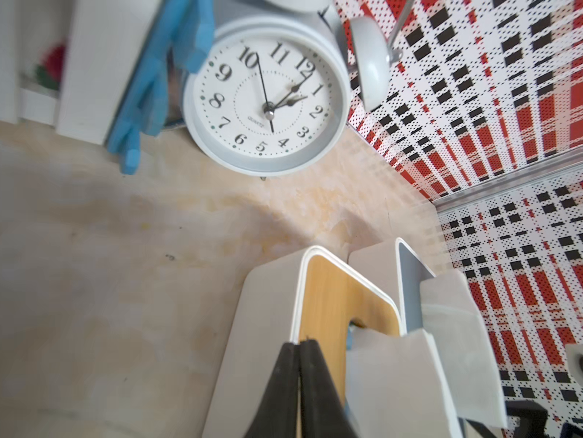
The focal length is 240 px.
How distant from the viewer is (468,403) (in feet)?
0.707

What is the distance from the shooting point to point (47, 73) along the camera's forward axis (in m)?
0.103

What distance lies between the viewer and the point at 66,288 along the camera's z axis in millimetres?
115

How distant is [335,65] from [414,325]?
22.1 centimetres

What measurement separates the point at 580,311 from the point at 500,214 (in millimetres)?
252

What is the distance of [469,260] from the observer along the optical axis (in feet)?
2.255

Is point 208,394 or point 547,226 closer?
point 208,394

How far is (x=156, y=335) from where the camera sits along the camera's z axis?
5.25 inches

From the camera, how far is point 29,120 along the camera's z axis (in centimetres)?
12.3

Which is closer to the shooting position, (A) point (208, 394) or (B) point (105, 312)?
(B) point (105, 312)

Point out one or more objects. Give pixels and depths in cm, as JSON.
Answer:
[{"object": "clock", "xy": [265, 102], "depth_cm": 15.6}, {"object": "bed", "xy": [102, 68], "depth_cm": 9.9}]

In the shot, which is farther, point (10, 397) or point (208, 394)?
point (208, 394)

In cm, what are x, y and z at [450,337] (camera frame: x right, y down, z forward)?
(15.2, 10.6, 23.2)

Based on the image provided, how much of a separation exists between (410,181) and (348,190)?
1.314ft

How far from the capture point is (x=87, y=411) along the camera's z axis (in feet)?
0.353

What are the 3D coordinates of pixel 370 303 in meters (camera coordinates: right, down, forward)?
(0.059, 0.058, 0.181)

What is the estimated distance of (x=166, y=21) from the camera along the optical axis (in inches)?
3.38

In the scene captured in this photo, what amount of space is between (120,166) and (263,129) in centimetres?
8.9
